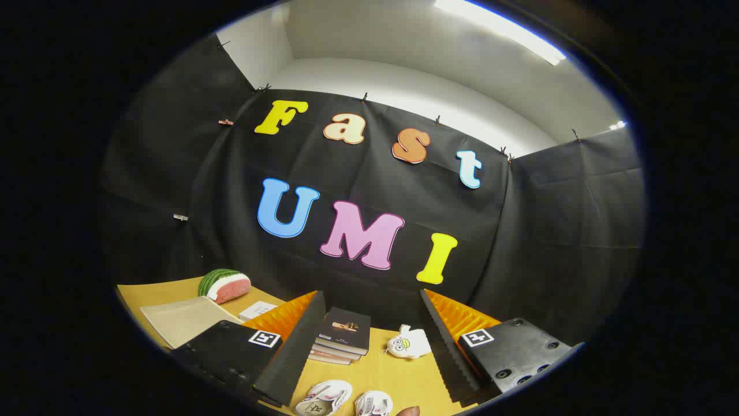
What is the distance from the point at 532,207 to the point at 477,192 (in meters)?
0.387

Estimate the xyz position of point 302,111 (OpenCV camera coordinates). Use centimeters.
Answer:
(-47.5, -78.3, 100.0)

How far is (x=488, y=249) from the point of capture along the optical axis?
3.276 ft

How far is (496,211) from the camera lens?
3.375 ft

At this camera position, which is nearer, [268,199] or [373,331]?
[373,331]

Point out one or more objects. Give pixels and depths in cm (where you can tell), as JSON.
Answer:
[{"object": "person", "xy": [409, 411]}, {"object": "small white plush toy", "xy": [409, 344], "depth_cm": 51.9}, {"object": "white card", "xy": [258, 310], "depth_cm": 52.1}, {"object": "beige mat", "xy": [182, 319]}, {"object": "watermelon-slice toy", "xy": [223, 285], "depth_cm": 49.7}, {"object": "wooden table", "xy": [380, 375]}]

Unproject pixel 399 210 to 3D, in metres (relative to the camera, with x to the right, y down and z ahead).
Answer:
(0.126, -0.029, 0.967)

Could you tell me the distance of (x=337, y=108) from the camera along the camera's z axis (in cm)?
101.7

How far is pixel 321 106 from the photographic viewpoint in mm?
1012

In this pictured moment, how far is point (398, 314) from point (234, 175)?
132.5 cm

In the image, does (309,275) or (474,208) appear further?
(474,208)

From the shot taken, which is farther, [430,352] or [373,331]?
[373,331]

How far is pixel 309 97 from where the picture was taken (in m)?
1.017

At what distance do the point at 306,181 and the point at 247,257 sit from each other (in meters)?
0.585

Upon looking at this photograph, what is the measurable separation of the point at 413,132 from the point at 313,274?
3.523 ft

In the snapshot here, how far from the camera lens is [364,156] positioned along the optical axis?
98.8 cm

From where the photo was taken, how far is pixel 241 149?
928mm

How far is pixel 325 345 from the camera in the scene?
41.1cm
